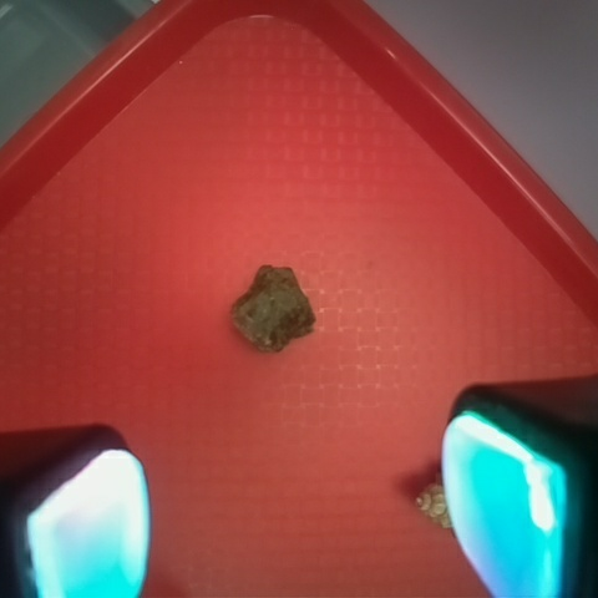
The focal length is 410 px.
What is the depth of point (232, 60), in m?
0.183
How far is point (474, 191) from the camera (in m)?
0.187
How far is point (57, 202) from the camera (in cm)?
17.7
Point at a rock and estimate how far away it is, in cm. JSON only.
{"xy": [274, 308], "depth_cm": 16.2}
